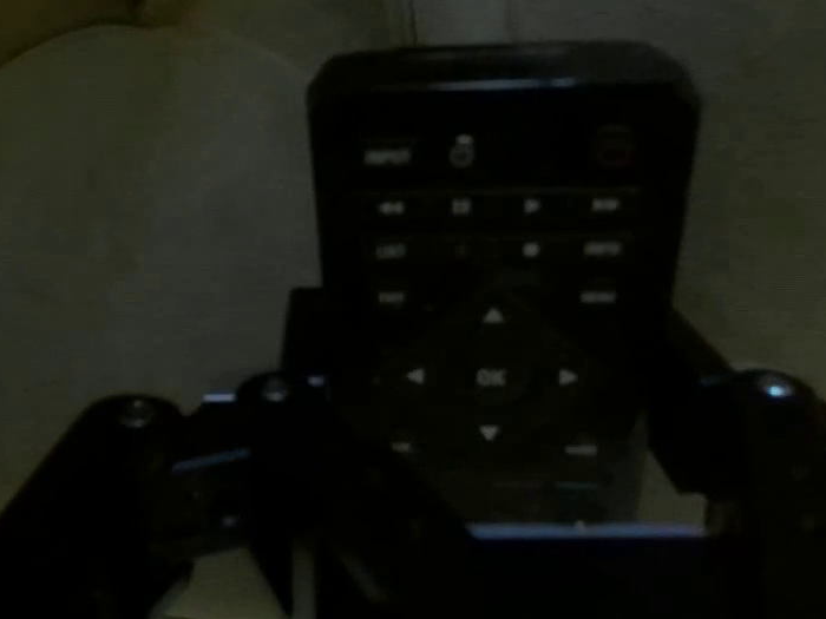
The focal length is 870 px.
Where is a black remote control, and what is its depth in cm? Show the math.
Pixel: (505, 151)
Edges: (323, 281), (672, 281)
Apparent size = 672 - 323 = 349 px
True size ≈ 5.6 cm
Distance = focal length × true size / apparent size = 870 × 5.6 / 349 = 14.0 cm
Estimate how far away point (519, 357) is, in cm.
14.8
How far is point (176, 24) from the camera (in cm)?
31.6
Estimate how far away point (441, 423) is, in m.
0.155
